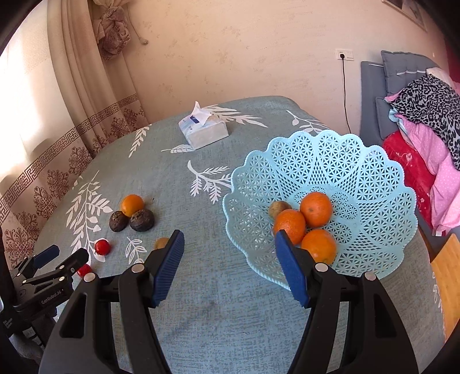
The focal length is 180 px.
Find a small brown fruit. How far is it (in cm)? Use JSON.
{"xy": [277, 206], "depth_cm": 19.3}
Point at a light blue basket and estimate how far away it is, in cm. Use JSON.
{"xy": [373, 223], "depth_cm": 14.7}
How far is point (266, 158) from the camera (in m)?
0.23
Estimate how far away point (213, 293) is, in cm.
15.8
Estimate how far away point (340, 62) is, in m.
0.86
